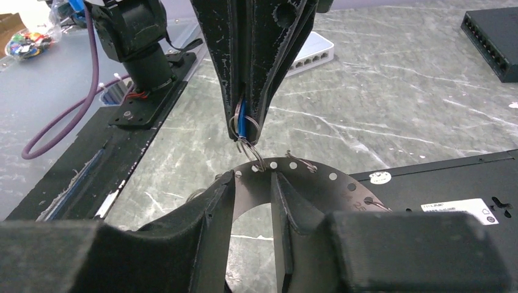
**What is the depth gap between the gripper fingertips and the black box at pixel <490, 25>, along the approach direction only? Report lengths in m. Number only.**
0.285

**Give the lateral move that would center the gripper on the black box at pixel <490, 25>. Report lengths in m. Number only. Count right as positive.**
0.323

